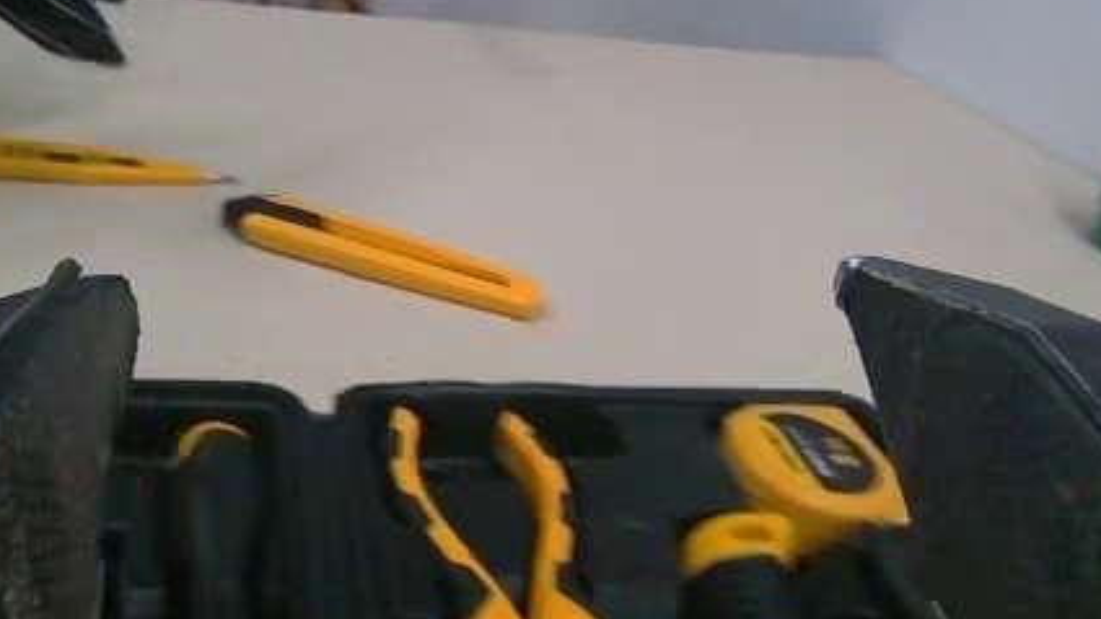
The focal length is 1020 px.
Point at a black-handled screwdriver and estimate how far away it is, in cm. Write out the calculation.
Pixel: (211, 537)
Opposite edges: (174, 613), (257, 613)
Size in the image = 257 - 174 = 83 px
Actual size ≈ 1.9 cm
Depth = focal length · actual size / size in the image = 1020 · 1.9 / 83 = 23.3 cm
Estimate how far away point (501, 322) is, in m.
0.416
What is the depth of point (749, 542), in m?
0.268
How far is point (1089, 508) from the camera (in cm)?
6.4
